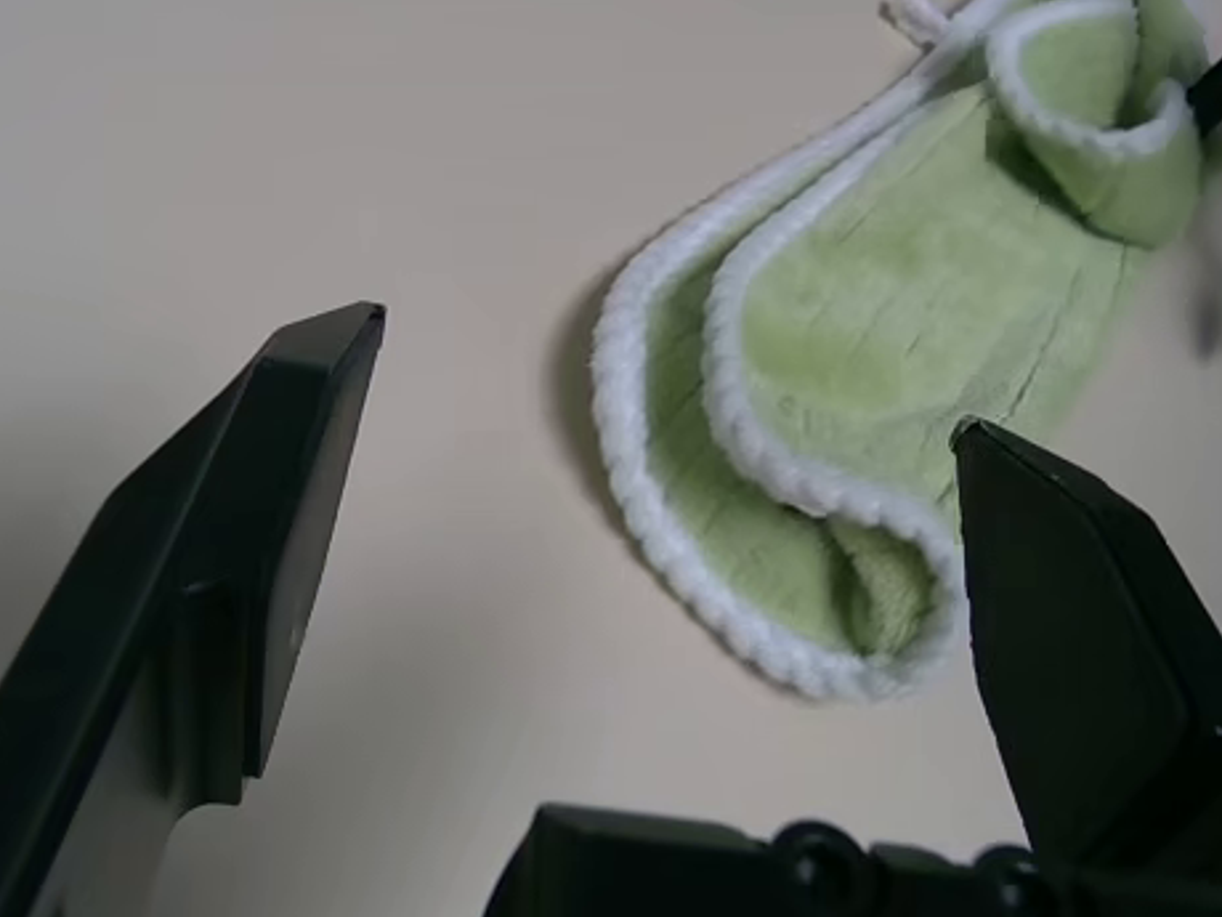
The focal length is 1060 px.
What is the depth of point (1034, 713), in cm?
10.1
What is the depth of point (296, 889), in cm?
17.5
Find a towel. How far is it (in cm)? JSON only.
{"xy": [907, 277], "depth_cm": 29.6}
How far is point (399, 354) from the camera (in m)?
0.23
